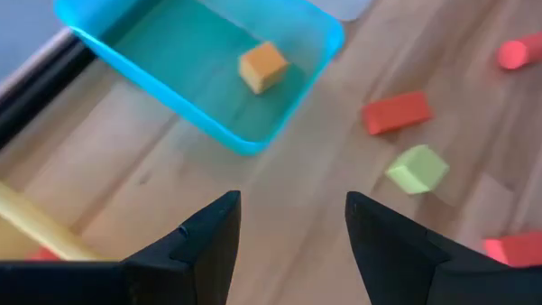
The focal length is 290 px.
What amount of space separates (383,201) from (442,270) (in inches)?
8.51

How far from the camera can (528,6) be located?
35.3 centimetres

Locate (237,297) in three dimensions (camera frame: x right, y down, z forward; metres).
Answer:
(-0.026, 0.113, 0.226)

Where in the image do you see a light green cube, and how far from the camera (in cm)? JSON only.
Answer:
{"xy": [417, 167], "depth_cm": 24.4}

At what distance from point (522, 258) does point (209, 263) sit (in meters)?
0.302

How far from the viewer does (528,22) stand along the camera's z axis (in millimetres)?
346

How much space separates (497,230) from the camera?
10.51 inches

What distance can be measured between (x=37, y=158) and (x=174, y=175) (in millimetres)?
111

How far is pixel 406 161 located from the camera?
247 mm

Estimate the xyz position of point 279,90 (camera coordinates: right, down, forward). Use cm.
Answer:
(0.8, -5.9, 28.0)

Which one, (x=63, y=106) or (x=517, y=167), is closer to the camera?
(x=63, y=106)

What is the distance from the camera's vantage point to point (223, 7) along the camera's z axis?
0.956 ft

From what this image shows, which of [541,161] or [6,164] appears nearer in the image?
[6,164]

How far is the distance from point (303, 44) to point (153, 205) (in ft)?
0.652

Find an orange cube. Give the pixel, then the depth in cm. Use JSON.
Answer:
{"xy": [262, 67], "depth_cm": 25.6}

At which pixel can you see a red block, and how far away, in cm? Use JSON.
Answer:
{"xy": [396, 112], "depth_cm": 27.3}

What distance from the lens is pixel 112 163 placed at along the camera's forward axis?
24.4 centimetres

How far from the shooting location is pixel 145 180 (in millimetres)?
243

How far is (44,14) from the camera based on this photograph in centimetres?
27.7

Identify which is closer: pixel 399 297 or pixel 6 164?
pixel 399 297
